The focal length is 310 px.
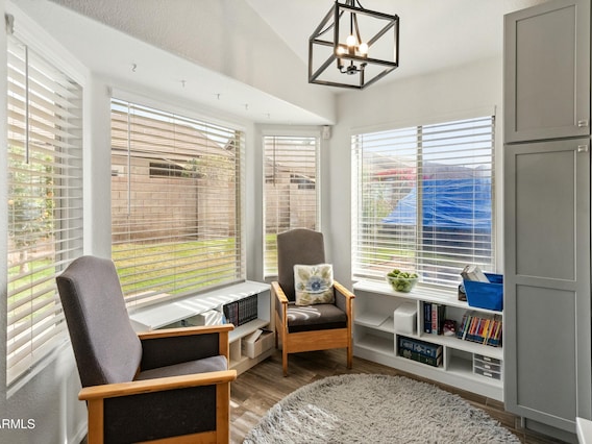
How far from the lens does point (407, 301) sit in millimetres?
2998

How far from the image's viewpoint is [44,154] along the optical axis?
5.42ft

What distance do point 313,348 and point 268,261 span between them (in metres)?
1.06

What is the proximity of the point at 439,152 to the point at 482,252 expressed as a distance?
3.14ft

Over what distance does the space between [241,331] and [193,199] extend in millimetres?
1248

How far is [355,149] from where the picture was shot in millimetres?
3311

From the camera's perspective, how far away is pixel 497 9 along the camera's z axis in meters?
2.04

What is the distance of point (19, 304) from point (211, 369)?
96 centimetres

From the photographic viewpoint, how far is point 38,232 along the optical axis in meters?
1.61

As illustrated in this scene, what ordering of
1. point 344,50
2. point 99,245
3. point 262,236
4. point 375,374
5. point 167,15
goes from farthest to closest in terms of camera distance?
point 262,236, point 375,374, point 99,245, point 167,15, point 344,50

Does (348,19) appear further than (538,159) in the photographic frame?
Yes

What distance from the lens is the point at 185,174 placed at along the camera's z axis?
8.63ft

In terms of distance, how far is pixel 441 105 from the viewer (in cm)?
278

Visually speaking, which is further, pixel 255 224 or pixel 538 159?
pixel 255 224

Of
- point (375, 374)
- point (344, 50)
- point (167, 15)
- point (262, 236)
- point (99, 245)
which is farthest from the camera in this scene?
point (262, 236)

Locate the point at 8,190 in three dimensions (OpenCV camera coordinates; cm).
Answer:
(-129, -14, 139)

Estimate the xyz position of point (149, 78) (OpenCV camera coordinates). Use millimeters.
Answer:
(-1002, -979, 2106)

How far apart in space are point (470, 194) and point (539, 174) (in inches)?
35.6

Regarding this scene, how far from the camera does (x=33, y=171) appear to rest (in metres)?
1.56

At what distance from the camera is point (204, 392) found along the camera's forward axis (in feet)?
4.68

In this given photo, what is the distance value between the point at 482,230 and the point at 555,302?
3.22 feet

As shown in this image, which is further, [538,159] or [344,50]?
[538,159]

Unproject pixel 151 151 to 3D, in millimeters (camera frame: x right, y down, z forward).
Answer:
(-1128, -548, 2404)
